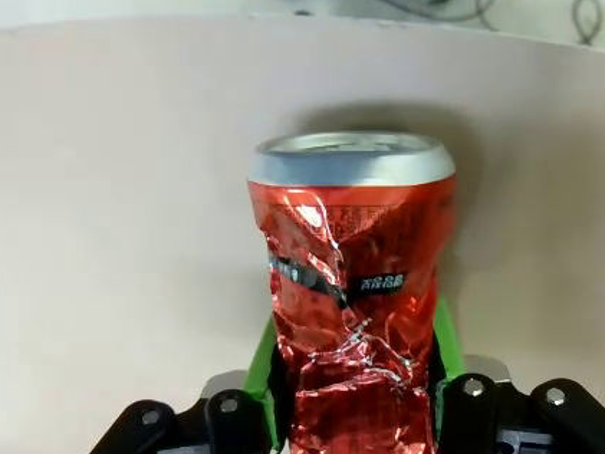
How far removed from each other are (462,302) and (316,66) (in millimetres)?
83

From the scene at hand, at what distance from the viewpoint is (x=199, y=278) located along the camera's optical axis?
0.587 feet

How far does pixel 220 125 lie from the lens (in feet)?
0.52

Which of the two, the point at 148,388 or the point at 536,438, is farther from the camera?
the point at 148,388

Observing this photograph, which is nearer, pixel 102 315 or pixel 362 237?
pixel 362 237

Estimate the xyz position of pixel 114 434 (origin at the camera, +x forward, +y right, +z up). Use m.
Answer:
(0.099, -0.039, -0.043)

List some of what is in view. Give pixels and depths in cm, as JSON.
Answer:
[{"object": "red can", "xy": [352, 289], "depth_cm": 11.2}]

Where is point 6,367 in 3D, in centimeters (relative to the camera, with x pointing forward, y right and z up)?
(23.3, -15.2, -7.2)

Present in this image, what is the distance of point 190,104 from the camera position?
6.28 inches

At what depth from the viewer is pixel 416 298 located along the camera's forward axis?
0.374 feet

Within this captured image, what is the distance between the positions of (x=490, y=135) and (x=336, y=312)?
67 millimetres

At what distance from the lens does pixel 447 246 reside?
0.15 metres

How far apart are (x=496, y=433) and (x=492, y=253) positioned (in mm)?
68

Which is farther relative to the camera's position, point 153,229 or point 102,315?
point 102,315

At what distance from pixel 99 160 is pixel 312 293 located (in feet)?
0.34

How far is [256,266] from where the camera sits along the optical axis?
17.1 centimetres

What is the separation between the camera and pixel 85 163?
178 millimetres

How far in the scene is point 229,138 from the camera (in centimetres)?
16.0
